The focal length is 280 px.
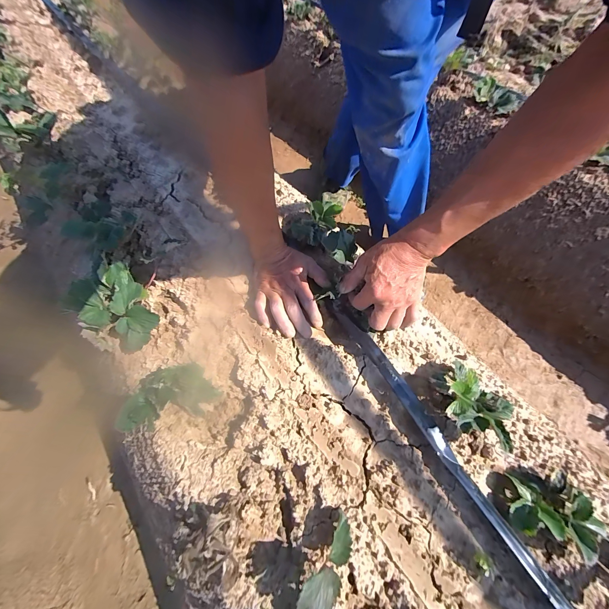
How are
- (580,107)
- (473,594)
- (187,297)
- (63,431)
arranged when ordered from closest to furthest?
(580,107) → (473,594) → (187,297) → (63,431)

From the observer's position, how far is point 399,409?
38.9 centimetres

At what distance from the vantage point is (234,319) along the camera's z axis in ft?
1.455

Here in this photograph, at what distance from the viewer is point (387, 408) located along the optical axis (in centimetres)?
38.6

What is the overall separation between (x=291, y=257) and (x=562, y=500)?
1.508 feet

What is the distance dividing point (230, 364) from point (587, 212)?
799mm

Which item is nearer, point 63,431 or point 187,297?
point 187,297

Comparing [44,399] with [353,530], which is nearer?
[353,530]

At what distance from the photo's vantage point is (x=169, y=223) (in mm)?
536

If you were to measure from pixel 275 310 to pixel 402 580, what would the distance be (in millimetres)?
343

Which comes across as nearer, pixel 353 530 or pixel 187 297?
pixel 353 530

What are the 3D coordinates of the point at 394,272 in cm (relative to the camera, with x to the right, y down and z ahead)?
(11.9, -4.2, 36.6)

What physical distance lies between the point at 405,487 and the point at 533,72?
1.546 m

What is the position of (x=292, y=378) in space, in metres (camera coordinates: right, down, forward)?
(-0.017, 0.107, 0.401)

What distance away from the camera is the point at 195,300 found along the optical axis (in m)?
0.445

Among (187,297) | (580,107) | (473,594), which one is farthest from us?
(187,297)

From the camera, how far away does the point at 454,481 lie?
344 millimetres

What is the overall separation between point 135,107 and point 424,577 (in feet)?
3.710

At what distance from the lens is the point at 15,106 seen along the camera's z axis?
71.7cm

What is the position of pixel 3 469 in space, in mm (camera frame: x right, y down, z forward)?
(-618, 338, 569)

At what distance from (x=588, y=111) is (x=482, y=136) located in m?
0.607

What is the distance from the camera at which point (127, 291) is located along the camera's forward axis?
386 millimetres

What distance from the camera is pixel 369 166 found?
0.609 meters
